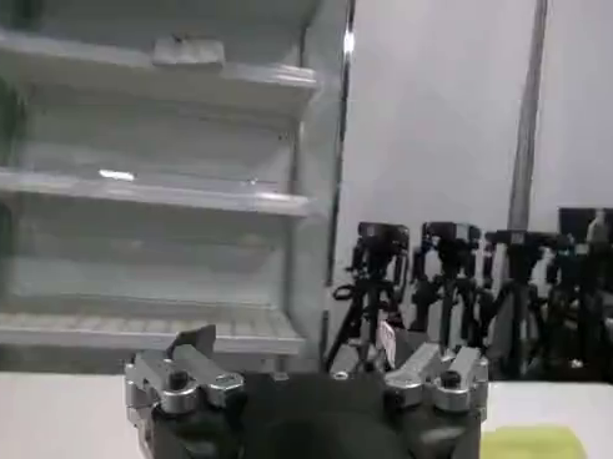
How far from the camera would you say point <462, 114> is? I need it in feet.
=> ~6.2ft
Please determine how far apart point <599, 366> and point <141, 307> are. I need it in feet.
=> ~4.8ft
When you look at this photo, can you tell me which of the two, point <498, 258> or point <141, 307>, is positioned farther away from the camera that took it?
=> point <498, 258>
